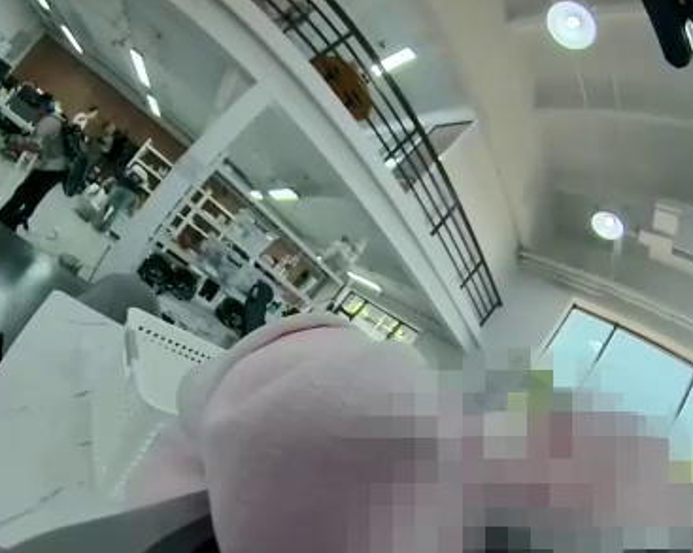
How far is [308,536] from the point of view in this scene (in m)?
0.066

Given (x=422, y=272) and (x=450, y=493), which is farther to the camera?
(x=422, y=272)

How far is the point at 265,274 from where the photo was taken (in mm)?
3056

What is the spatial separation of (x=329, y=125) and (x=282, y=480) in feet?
10.722

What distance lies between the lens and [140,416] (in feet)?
0.902

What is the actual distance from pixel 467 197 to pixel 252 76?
12.062 ft

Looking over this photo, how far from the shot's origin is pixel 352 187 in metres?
3.184

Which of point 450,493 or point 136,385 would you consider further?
point 136,385

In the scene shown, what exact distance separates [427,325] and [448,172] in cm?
333.2

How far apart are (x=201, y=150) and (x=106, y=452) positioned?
2696 mm

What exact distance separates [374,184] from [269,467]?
344.0cm

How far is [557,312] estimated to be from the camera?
16.305 ft

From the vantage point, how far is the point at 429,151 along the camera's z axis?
12.627 feet

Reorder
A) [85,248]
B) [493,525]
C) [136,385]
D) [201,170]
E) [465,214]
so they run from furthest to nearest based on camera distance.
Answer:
[465,214]
[85,248]
[201,170]
[136,385]
[493,525]

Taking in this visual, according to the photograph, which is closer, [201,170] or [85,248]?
[201,170]

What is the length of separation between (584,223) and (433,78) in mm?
3982

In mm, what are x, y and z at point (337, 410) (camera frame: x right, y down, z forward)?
(-3, 41, 81)

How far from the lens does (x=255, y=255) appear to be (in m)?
2.937

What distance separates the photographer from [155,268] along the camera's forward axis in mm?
2503

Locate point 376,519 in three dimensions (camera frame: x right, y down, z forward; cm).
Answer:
(1.0, 7.7, 7.1)

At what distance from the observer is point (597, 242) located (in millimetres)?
4891

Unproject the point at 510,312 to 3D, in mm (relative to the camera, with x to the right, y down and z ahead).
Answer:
(3443, 655, 5499)

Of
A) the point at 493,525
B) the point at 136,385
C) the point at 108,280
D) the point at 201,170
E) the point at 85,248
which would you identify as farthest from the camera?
the point at 85,248
